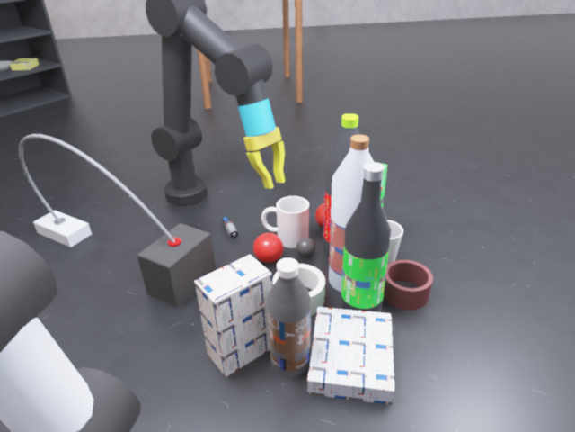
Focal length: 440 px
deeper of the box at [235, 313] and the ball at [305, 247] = the ball
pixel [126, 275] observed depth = 37.2 inches
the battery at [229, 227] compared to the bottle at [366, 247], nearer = the bottle
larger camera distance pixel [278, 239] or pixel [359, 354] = pixel [278, 239]
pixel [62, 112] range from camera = 71.7 inches
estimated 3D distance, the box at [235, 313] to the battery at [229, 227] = 15.9 inches
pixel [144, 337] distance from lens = 31.5 inches
